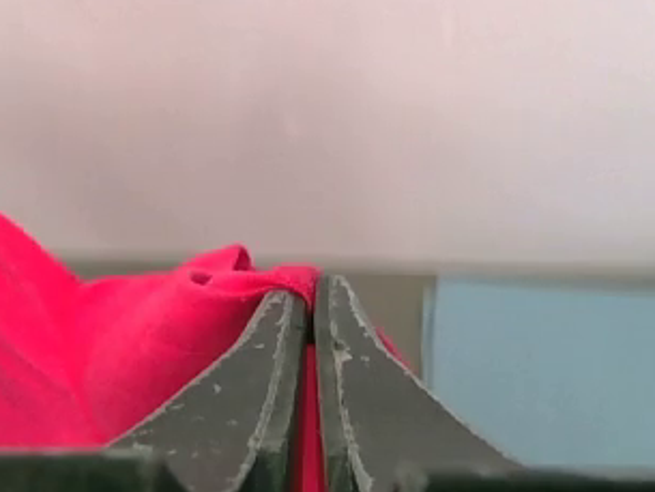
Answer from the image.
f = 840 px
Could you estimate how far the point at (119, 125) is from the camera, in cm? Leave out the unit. 73.6
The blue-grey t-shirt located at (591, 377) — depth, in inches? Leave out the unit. 26.9
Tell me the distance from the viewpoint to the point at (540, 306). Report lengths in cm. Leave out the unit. 73.5
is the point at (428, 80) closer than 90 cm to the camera yep
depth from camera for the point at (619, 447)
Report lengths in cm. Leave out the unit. 63.8
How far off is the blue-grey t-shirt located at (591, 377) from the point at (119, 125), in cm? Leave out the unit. 45.1
